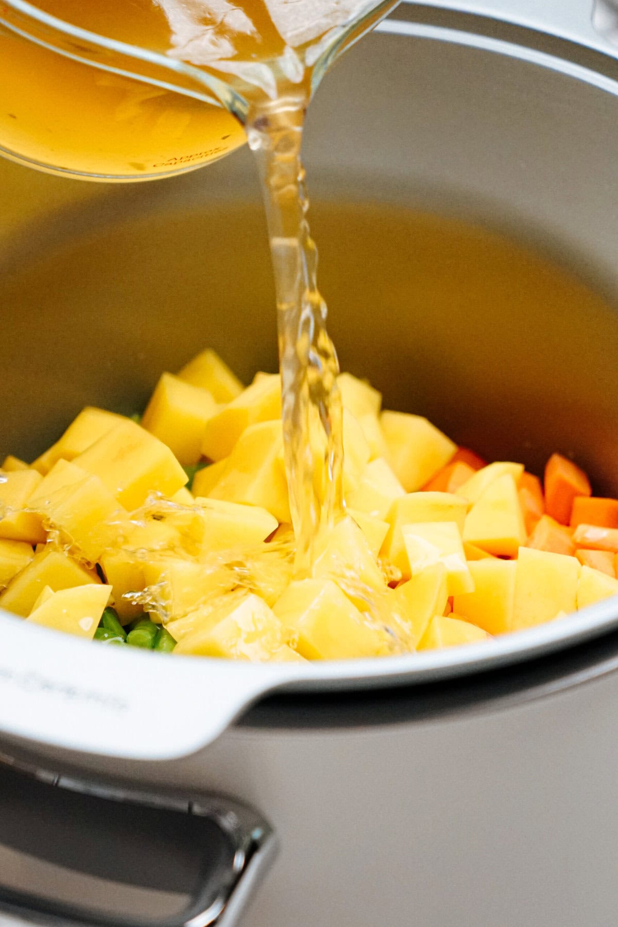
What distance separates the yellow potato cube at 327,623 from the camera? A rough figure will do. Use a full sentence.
The estimated depth of the yellow potato cube at 327,623 from the camera is 32 cm.
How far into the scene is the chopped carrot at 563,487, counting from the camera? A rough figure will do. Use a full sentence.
In camera coordinates, the chopped carrot at 563,487 has a depth of 40 cm.
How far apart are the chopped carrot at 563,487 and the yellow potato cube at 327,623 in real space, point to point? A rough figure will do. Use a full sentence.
The direct distance between the chopped carrot at 563,487 and the yellow potato cube at 327,623 works out to 11 cm.
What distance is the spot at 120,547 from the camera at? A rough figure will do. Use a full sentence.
Judging by eye, the spot at 120,547 is 37 cm from the camera.
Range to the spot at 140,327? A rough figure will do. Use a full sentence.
The z-distance from the camera to the spot at 140,327 is 41 cm.
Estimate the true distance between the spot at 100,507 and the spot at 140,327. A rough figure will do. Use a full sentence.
The actual distance between the spot at 100,507 and the spot at 140,327 is close to 7 cm.
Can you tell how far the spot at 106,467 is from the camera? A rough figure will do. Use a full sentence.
The range from the camera to the spot at 106,467 is 38 cm.
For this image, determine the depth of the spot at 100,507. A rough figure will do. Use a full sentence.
Seen from the camera, the spot at 100,507 lies at a depth of 37 cm.
